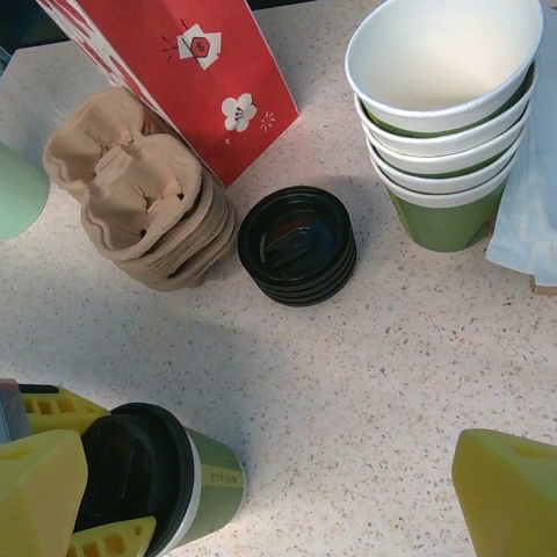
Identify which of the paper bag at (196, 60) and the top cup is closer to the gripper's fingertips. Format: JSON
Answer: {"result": "top cup"}
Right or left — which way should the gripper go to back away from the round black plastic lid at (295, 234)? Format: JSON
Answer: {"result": "left"}
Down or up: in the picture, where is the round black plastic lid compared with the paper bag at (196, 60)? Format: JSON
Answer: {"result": "down"}
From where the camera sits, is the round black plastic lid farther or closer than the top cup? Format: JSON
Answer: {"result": "farther"}
